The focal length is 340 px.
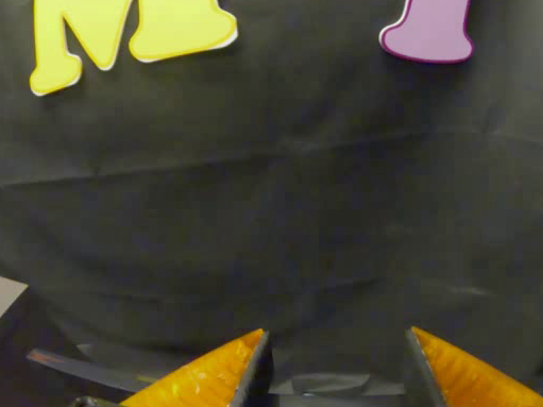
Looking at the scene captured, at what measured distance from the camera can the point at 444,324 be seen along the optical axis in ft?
1.74

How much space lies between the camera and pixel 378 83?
408 millimetres

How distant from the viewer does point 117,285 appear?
24.39 inches

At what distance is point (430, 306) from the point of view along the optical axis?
0.53 m

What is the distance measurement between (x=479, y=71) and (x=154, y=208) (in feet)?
1.78

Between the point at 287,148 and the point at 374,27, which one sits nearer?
the point at 374,27

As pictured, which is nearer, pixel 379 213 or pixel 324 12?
pixel 324 12

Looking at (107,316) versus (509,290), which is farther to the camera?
(107,316)

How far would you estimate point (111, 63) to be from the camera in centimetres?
42.2

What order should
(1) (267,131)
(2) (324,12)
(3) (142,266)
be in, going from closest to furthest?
(2) (324,12), (1) (267,131), (3) (142,266)

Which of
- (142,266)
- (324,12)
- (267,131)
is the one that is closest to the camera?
(324,12)

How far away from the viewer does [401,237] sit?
1.657 feet

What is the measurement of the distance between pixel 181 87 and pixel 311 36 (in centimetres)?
19.0

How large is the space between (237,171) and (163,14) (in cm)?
28.3

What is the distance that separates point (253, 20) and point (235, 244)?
14.95 inches

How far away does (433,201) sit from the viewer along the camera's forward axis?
47.1 centimetres

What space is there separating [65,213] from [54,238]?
0.09 metres

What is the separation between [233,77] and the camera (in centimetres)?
42.3

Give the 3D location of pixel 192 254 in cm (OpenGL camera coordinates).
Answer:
(-13.5, -9.7, -56.4)

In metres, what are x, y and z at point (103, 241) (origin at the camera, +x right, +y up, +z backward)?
(-0.317, -0.078, -0.578)

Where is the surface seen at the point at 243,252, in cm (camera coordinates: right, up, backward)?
(-4.6, -9.0, -55.0)

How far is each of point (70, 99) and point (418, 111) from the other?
0.54 m

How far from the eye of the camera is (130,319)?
2.142 feet
